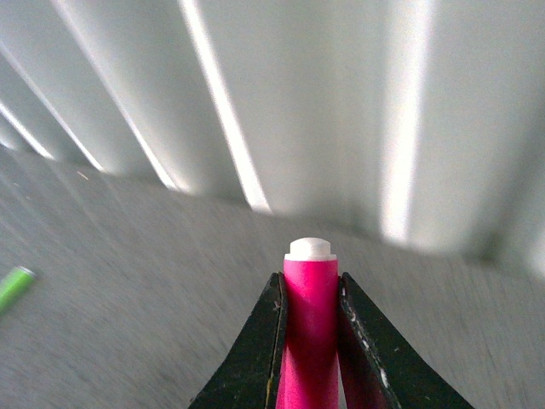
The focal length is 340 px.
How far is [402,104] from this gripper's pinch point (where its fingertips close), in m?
0.23

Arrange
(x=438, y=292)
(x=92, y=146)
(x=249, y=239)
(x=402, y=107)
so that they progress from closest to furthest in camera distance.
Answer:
1. (x=402, y=107)
2. (x=438, y=292)
3. (x=249, y=239)
4. (x=92, y=146)

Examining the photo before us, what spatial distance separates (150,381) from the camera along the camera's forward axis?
0.33 metres

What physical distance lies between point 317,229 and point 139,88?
0.896 feet

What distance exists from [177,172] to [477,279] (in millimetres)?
392

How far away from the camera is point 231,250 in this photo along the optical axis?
457 millimetres

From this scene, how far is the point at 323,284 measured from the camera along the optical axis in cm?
8.9

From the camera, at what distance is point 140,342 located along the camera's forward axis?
14.54 inches

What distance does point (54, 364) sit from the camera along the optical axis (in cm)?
36.3

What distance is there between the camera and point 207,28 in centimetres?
28.7

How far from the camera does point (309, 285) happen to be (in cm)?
8.9

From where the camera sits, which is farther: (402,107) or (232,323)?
(232,323)

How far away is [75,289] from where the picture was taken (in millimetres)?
444

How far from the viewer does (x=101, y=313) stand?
40.7 cm

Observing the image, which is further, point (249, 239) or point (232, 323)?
point (249, 239)

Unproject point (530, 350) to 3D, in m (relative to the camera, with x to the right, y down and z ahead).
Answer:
(0.226, 0.125, 0.296)

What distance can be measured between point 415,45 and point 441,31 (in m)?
0.02

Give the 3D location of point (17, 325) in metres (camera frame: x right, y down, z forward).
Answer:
(-0.313, 0.144, 0.412)

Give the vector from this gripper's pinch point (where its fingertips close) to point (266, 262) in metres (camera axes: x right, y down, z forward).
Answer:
(-0.015, 0.046, 0.327)

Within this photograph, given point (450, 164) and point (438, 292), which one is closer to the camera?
point (450, 164)

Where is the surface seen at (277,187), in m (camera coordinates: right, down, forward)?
(0.005, -0.025, 0.410)

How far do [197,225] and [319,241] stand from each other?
1.399 ft

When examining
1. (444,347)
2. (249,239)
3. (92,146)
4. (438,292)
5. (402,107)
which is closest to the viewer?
(402,107)

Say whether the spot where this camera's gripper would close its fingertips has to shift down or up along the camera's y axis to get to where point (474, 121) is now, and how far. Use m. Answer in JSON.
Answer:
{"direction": "up", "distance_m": 0.087}

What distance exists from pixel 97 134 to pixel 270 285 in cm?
50.4

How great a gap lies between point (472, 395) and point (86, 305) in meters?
0.42

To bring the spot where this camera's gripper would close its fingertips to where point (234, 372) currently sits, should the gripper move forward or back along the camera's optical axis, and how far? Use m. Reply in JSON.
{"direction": "back", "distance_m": 0.038}
